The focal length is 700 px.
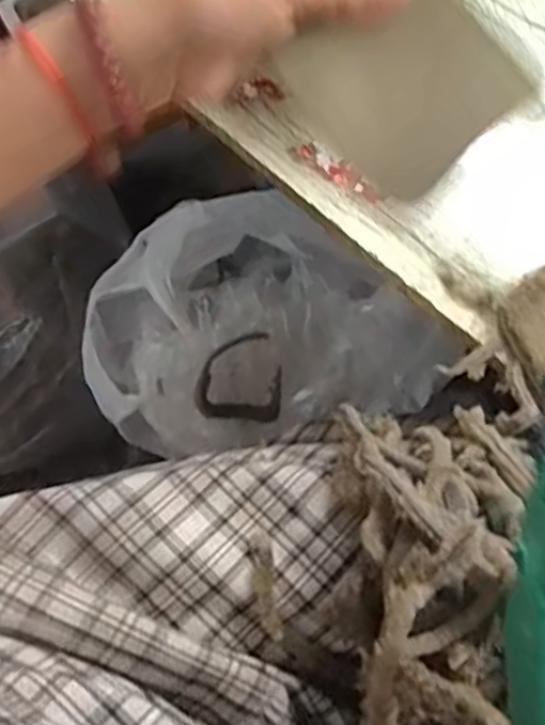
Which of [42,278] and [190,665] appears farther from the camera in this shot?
[42,278]

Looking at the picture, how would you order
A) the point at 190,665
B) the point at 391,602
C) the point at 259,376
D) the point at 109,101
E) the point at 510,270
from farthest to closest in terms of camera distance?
the point at 259,376 → the point at 510,270 → the point at 190,665 → the point at 391,602 → the point at 109,101

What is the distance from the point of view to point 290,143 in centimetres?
44.1

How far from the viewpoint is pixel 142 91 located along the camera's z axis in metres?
0.279

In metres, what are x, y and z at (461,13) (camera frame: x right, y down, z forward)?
(0.077, -0.143, 0.270)

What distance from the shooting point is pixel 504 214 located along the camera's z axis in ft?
1.400

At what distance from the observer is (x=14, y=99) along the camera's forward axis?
0.265 meters

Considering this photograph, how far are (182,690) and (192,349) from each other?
35.2 centimetres

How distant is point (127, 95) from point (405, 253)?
0.669 ft

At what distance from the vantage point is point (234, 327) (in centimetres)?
69.1

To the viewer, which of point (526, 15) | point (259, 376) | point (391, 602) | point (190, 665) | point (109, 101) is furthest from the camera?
point (259, 376)

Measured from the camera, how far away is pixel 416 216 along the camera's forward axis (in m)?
0.422

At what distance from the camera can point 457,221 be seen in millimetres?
423

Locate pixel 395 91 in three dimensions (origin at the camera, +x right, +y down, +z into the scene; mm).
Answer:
(53, -117, 288)

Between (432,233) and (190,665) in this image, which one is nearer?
(190,665)

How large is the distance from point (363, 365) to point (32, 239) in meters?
0.364

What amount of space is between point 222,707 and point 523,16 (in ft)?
1.553

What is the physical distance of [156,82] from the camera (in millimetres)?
278

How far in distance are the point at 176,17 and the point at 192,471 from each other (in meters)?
0.243

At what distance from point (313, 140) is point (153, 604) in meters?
0.290

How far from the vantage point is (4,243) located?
71.2cm

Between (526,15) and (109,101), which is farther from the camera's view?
(526,15)

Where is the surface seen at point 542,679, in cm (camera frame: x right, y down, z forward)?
(8.3, 9.6, 22.3)
